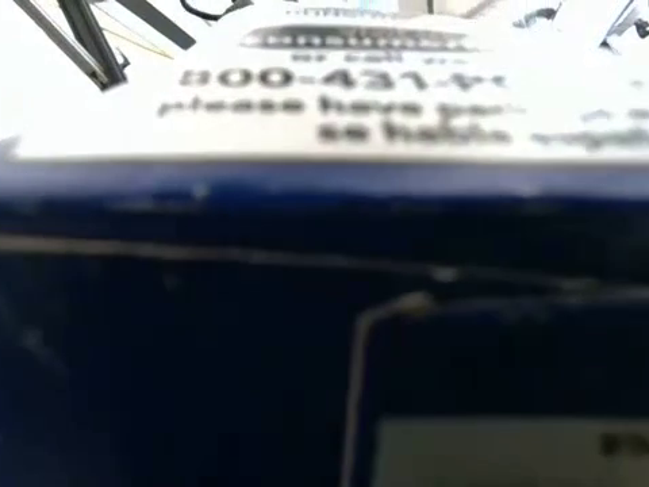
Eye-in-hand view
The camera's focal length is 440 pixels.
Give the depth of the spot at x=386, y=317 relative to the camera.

0.047 m.

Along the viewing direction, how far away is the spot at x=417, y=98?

0.061 m.

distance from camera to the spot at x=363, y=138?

0.051 m.

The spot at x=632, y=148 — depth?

0.051 m.

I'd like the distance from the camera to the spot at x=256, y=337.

0.047 m.

